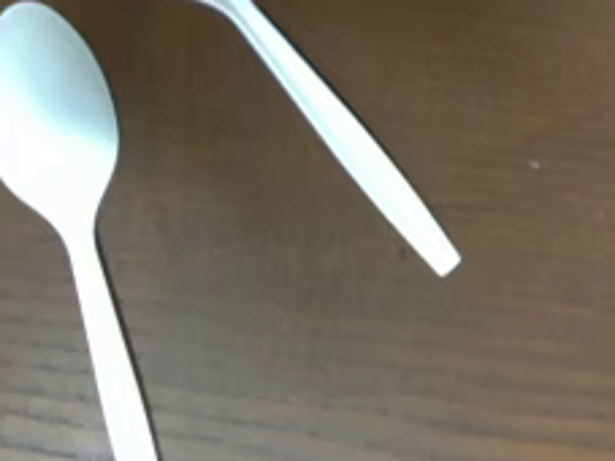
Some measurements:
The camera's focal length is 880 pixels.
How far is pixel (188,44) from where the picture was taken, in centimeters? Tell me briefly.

The camera is separated from pixel (188,44) by 25.2cm.

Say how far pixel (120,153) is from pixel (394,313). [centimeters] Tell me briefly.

The actual distance between pixel (120,153) and pixel (394,313) is close to 9.3cm.

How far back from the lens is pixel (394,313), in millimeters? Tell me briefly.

From the lens, pixel (394,313) is about 266mm away.

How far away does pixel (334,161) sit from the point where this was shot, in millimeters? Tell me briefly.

Measured from the camera, pixel (334,161) is 260mm away.

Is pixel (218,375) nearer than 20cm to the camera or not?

no

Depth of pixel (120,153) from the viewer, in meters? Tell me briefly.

Pixel (120,153) is at a depth of 0.252m.

